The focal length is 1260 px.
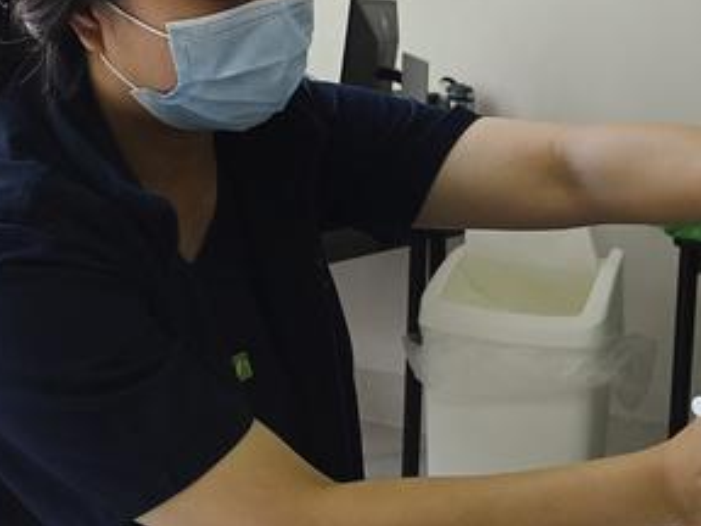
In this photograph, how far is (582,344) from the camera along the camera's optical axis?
2.55m

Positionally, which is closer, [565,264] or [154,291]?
[154,291]

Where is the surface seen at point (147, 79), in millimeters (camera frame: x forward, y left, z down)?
(1073, 168, -154)

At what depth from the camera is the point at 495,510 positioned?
80 cm

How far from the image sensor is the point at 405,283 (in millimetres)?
3617

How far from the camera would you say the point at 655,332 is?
323 centimetres

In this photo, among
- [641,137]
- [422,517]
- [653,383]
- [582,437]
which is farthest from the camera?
[653,383]

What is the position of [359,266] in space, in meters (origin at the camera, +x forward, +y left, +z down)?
(3.69, -0.03, 0.01)

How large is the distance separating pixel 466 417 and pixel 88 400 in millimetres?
1951

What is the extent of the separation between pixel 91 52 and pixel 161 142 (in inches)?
4.1

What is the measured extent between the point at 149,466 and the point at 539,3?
2667 millimetres

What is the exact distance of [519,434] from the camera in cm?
266

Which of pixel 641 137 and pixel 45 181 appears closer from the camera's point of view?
pixel 45 181

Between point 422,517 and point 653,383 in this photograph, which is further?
point 653,383

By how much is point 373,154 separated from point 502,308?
1.72 meters

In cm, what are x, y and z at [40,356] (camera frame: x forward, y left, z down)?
(83, 20, 6)

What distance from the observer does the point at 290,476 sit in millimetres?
834

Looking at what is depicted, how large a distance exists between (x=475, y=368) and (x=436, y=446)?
23cm

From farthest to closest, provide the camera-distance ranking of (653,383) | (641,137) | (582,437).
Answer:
(653,383)
(582,437)
(641,137)

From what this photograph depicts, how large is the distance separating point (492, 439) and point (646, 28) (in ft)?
3.80

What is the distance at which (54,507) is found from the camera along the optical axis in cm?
87

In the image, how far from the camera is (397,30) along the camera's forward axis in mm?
3352

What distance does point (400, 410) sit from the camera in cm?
366
